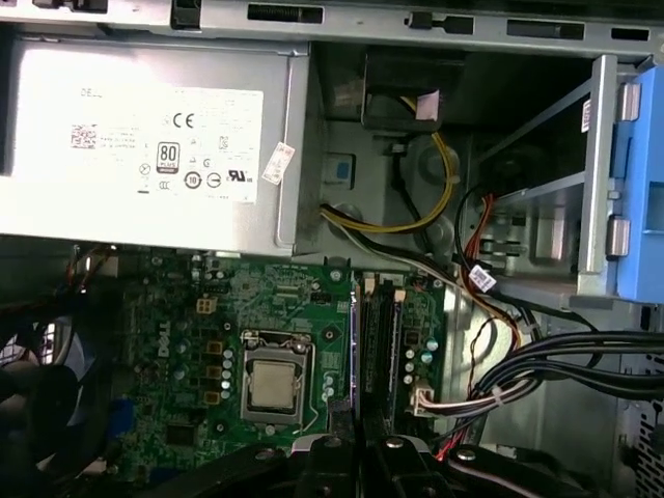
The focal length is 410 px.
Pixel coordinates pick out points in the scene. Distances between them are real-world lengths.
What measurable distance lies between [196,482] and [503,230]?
0.878 ft

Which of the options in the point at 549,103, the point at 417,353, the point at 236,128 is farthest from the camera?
the point at 417,353

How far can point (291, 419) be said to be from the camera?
0.294 meters

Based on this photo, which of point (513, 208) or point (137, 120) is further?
point (513, 208)

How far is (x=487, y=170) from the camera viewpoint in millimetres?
275

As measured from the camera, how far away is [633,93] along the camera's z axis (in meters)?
0.144

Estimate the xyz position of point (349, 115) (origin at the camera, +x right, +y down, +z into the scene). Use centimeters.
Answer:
(1.4, -10.0, 29.8)

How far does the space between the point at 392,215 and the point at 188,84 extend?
18.2 centimetres

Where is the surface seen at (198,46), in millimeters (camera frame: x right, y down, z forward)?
(-50, -79, 155)

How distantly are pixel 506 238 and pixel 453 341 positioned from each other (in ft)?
0.278

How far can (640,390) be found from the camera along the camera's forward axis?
0.613 ft

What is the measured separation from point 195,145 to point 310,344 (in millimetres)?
178

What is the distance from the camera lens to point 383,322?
0.288 m

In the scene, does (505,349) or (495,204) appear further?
(505,349)

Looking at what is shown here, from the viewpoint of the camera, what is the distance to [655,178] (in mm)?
140

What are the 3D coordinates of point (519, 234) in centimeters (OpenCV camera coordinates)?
(13.7, -1.3, 29.7)

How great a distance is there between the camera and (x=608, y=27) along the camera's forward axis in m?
0.142

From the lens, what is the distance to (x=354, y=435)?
0.119 meters

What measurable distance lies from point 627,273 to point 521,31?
9.3cm

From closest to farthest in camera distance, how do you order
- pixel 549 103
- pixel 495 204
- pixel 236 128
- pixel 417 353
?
pixel 236 128, pixel 549 103, pixel 495 204, pixel 417 353

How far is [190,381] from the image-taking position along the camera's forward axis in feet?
0.986

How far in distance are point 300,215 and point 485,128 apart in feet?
0.602

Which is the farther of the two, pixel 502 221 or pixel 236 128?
pixel 502 221
